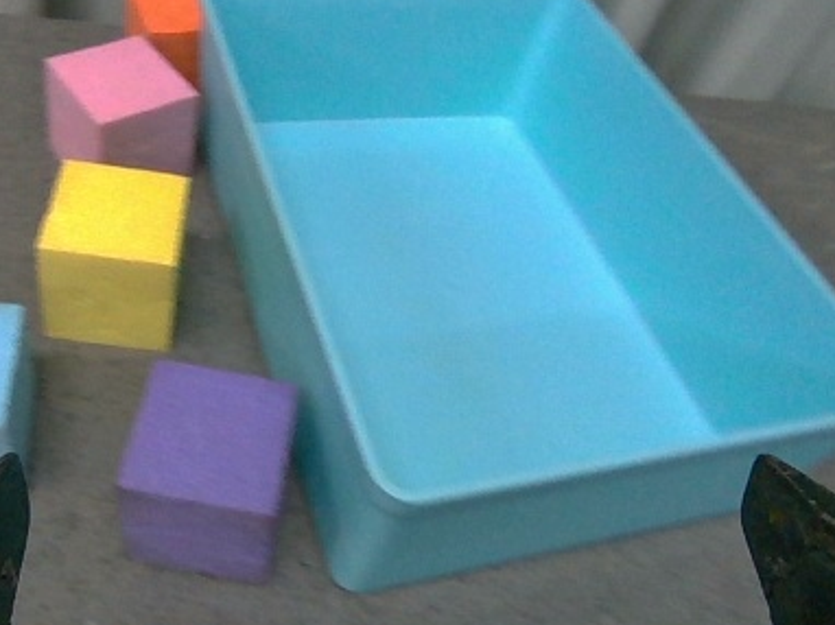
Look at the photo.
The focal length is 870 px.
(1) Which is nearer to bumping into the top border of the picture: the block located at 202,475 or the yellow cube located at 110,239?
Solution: the yellow cube
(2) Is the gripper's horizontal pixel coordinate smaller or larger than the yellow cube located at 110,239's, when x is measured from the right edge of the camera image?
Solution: smaller
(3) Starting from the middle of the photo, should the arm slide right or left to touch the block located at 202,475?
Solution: left
